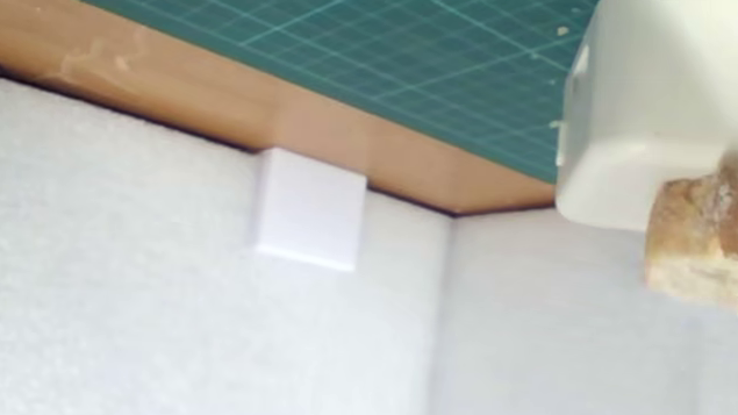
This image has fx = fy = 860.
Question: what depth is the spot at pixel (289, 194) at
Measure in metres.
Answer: 0.542 m, roughly.

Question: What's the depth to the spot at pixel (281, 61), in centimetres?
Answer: Looks like 38.9 cm.

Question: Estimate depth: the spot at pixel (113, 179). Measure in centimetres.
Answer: Close to 48.7 cm.

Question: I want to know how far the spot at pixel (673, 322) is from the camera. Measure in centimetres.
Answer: Somewhere near 48.0 cm.

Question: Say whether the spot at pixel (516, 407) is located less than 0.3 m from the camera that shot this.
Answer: No

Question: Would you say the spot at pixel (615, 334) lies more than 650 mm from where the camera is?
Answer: No

